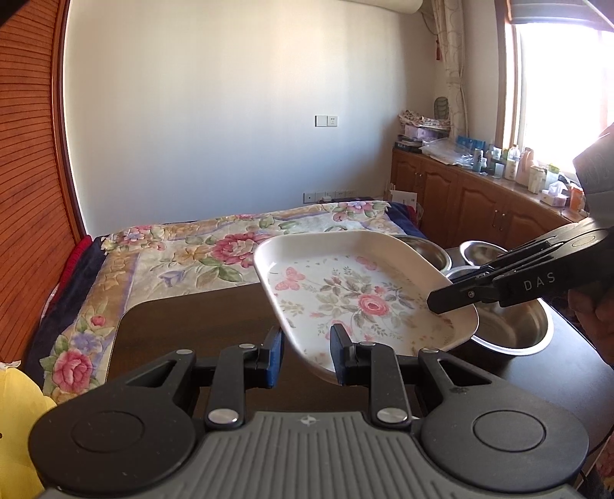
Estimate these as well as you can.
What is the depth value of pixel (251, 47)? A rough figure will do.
147 cm.
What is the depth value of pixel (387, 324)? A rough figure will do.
19 cm.
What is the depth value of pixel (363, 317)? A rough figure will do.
19 cm.
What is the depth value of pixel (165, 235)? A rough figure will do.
115 cm.
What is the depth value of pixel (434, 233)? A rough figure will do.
184 cm.
